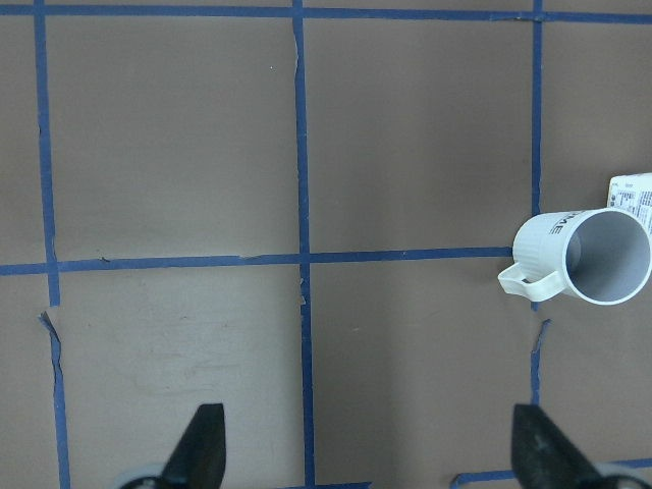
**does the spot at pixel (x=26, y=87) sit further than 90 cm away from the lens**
no

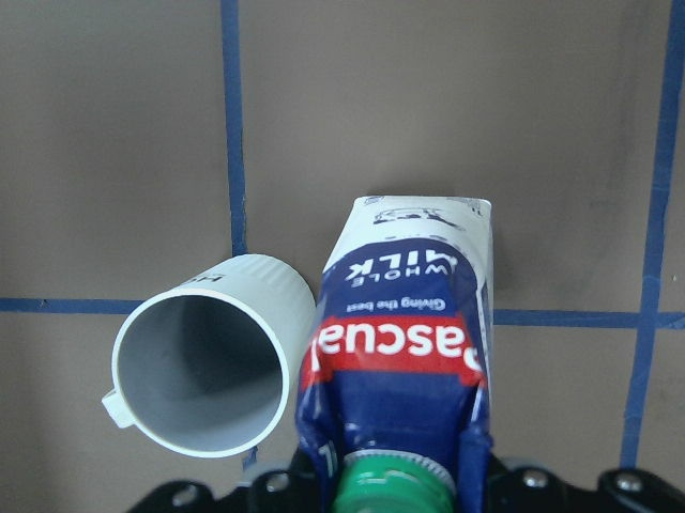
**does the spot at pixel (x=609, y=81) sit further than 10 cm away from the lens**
yes

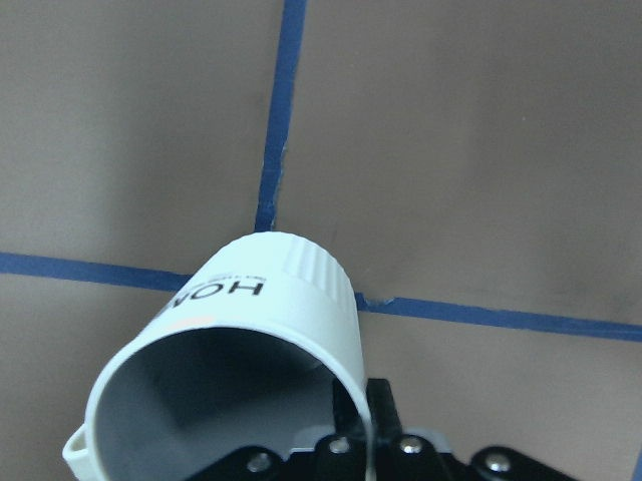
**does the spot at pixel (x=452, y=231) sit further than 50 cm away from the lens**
no

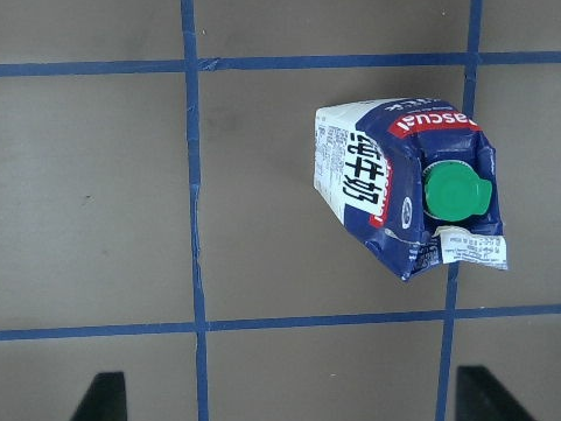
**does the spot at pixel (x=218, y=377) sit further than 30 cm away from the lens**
yes

